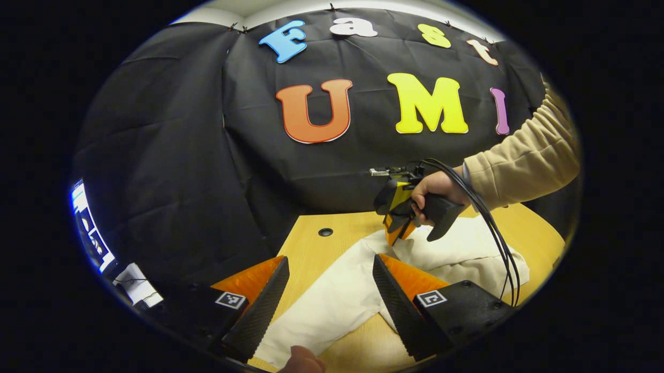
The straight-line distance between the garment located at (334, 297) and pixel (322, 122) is 64.2 cm.
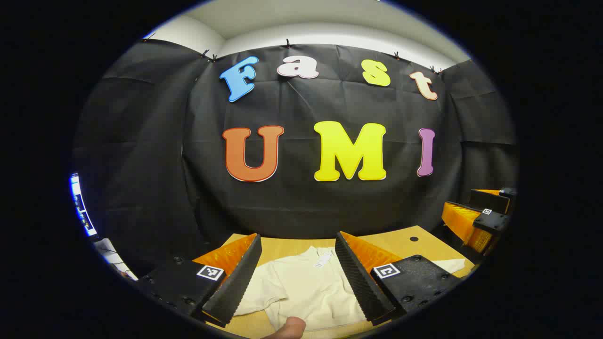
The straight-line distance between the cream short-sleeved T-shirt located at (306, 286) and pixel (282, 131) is 71.3 cm.
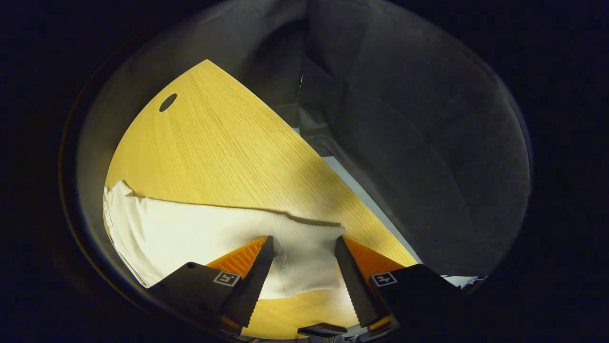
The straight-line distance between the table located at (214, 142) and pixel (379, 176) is 70.7 cm.
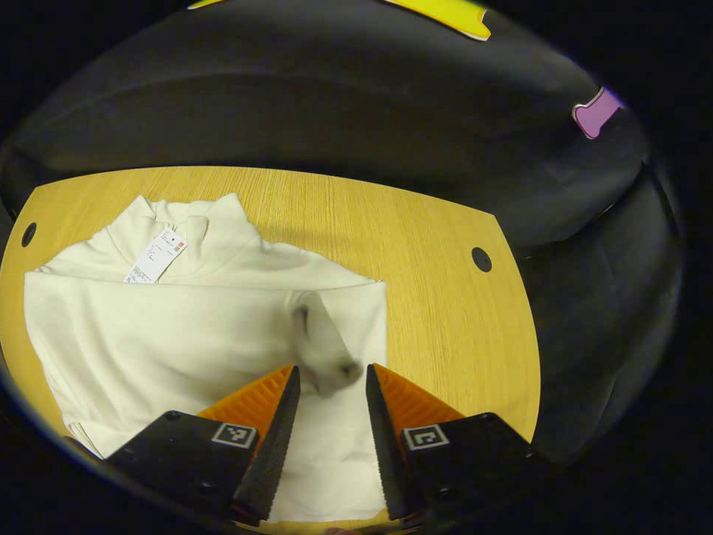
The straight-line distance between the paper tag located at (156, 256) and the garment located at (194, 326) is 10.6 cm.
